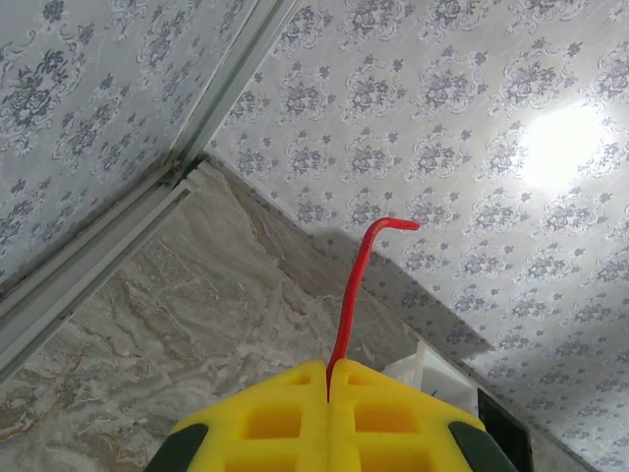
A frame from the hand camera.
Between the surface at [258, 120] and the surface at [186, 70], which is further from where the shot was taken?

The surface at [258, 120].

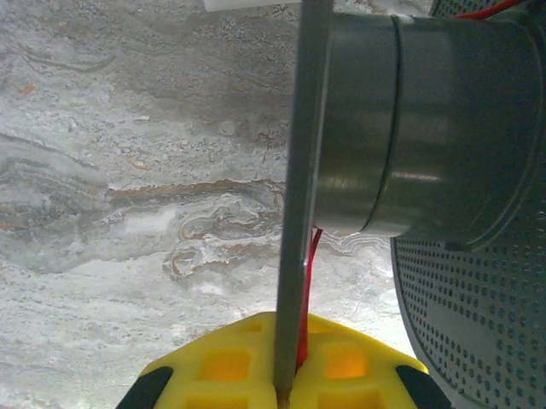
Between the surface at [398, 107] and the surface at [169, 31], which is further from where the shot was taken?

The surface at [169, 31].

